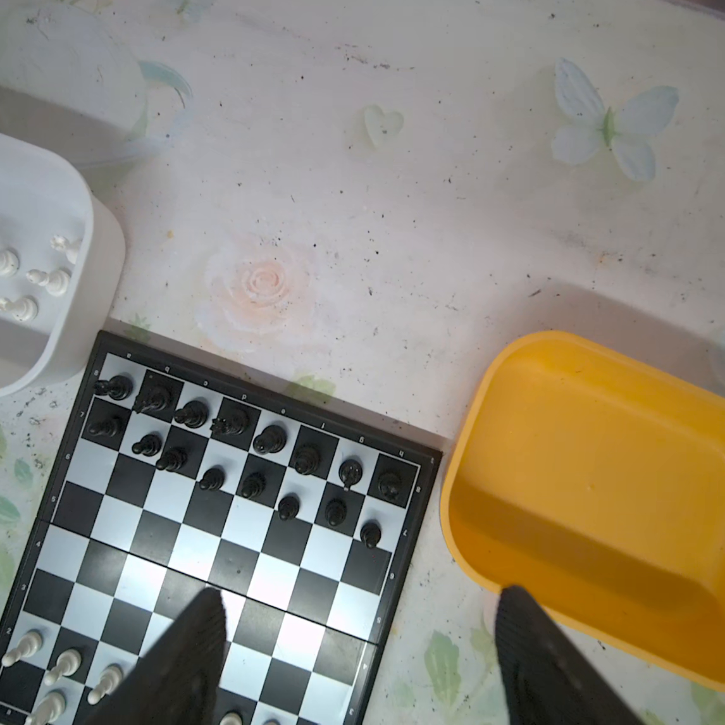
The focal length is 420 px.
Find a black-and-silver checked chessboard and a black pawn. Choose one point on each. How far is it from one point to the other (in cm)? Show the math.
Black-and-silver checked chessboard: pixel (134, 536), depth ≈ 32.3 cm
Black pawn: pixel (269, 441), depth ≈ 31.7 cm
Offset in the image plane ≈ 12.4 cm
Depth offset = 32.3 − 31.7 = 0.6 cm
Distance = √(offset in the image plane² + depth offset²) = √(12.4² + 0.6²) = 12.4 cm
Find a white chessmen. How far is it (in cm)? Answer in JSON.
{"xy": [28, 644], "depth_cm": 31.4}
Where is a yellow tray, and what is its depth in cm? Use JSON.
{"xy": [627, 496], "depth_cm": 33.4}
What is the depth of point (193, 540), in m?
0.322
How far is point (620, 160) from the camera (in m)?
0.353
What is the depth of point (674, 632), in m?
0.312
